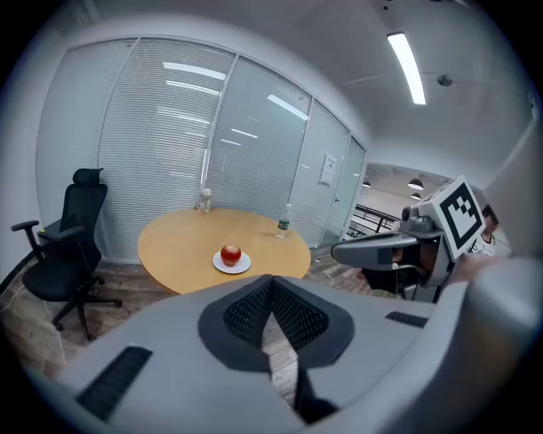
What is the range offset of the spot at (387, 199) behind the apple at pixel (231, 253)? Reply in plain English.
Something like 112.2 in.
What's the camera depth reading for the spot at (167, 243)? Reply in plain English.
18.2 in, roughly.
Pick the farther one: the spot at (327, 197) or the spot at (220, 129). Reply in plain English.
The spot at (327, 197) is the farther one.
